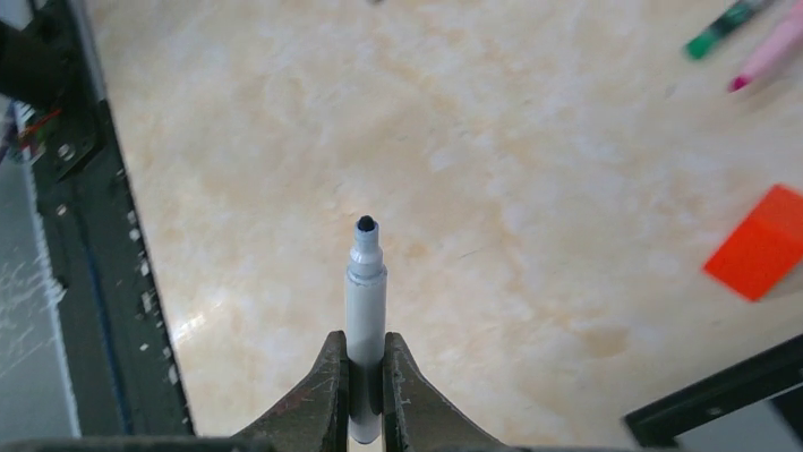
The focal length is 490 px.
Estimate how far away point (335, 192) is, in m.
0.319
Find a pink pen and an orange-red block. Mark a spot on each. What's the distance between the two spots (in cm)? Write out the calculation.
Pink pen: pixel (759, 67), depth ≈ 20.5 cm
Orange-red block: pixel (775, 237), depth ≈ 19.1 cm
Offset across the image ≈ 7.3 cm
Depth offset = 20.5 - 19.1 = 1.4 cm
Straight-line distance = sqrt(offset across the image^2 + depth offset^2) = sqrt(7.3^2 + 1.4^2) = 7.4 cm
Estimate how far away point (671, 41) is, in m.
0.237
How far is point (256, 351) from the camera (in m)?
0.336
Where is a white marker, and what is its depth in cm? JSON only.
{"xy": [365, 295], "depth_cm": 10.4}
